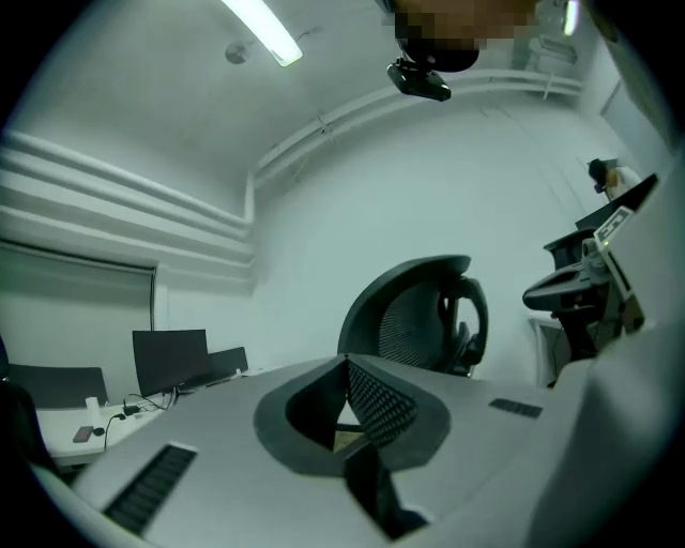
<question>Camera distance of the spot at (346,232)?</question>
<answer>1.33 meters</answer>
<question>Where along the depth axis is the spot at (365,169), counting from the camera?</question>
<answer>1.33 meters</answer>
<question>Give me the depth of the spot at (300,348).</question>
<answer>1.36 meters</answer>
<question>Depth reading at the spot at (421,213)?</question>
<answer>1.11 meters</answer>
